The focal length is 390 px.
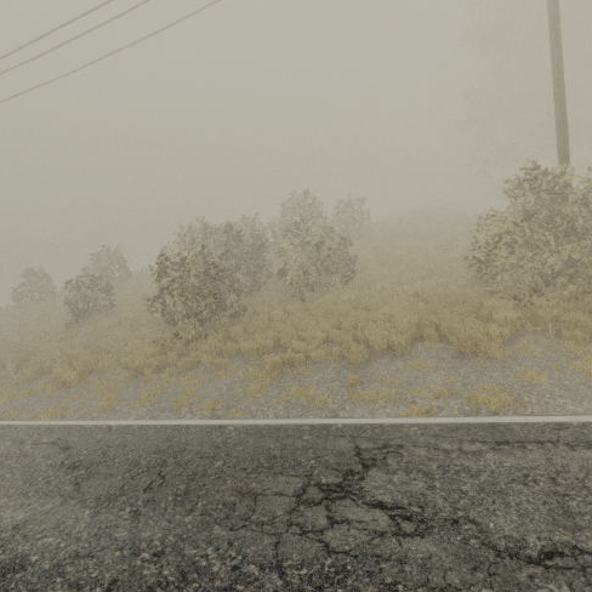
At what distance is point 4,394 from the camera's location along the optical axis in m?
11.9

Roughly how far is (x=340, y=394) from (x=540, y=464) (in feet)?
12.2

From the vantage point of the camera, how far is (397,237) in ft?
70.5

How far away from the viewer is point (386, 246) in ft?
65.5

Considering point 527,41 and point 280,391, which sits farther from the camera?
point 527,41

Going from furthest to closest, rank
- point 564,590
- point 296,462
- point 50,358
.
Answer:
point 50,358 > point 296,462 > point 564,590

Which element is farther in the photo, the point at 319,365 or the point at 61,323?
the point at 61,323

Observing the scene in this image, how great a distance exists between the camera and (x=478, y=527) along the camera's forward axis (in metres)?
4.83

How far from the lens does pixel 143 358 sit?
11712 mm

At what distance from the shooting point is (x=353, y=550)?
4852 mm

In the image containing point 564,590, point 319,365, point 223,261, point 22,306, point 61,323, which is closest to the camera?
point 564,590

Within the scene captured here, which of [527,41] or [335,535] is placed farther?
[527,41]

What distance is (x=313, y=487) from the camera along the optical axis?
590 centimetres

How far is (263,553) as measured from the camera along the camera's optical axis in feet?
16.5

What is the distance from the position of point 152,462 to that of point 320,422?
3122 millimetres

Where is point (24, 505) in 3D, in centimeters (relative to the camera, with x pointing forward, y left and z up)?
(672, 459, -351)

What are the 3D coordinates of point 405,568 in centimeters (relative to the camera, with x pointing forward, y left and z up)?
(454, -118, -294)

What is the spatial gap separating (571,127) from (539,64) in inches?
287

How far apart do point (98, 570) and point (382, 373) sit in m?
6.05

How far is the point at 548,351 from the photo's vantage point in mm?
8399

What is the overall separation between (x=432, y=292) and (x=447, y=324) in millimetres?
2348

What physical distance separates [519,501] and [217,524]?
3.88 metres
